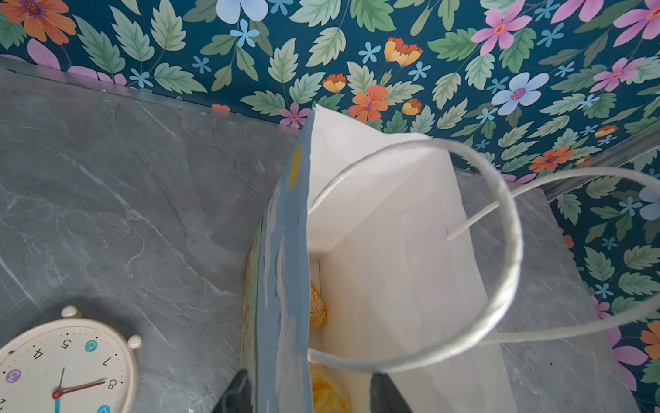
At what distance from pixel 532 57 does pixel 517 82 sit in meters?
0.04

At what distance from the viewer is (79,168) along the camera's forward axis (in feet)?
1.20

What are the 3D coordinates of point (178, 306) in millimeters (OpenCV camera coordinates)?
(-185, 113, 341)

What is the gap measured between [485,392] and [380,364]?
7.3 cm

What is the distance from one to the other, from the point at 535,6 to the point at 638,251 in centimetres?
56.6

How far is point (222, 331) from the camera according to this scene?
349 millimetres

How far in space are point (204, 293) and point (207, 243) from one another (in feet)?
0.21

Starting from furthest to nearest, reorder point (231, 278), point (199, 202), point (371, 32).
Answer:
point (371, 32) > point (199, 202) > point (231, 278)

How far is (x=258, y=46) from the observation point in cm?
43.9

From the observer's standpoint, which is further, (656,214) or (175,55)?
(656,214)

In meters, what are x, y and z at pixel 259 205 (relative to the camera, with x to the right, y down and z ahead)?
(-0.110, -0.001, 0.445)

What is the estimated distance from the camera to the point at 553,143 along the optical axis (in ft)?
2.23

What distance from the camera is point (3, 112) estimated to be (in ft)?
1.18

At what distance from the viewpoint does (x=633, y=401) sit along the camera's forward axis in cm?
58.0

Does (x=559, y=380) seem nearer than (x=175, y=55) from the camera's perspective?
No

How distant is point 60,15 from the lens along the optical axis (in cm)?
37.5

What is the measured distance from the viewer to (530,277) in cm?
62.3
